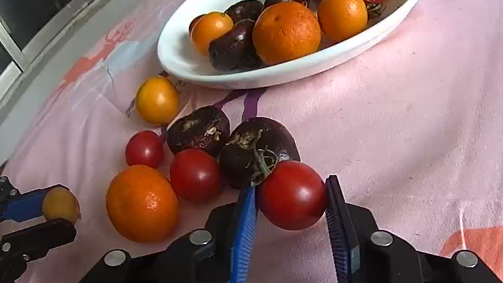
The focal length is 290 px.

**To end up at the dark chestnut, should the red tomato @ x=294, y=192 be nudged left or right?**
Left

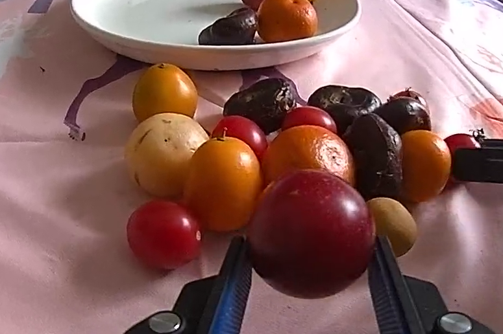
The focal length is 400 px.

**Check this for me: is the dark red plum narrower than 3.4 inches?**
Yes

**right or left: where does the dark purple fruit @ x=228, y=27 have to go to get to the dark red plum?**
Right

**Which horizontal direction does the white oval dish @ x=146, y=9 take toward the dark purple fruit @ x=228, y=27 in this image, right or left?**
Right

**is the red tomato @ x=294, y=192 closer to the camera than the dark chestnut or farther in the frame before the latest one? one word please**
Closer

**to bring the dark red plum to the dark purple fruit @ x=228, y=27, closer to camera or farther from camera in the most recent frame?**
Farther

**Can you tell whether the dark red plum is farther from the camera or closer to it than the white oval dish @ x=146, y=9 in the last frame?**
Closer

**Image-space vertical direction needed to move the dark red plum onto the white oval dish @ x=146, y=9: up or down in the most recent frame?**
Up

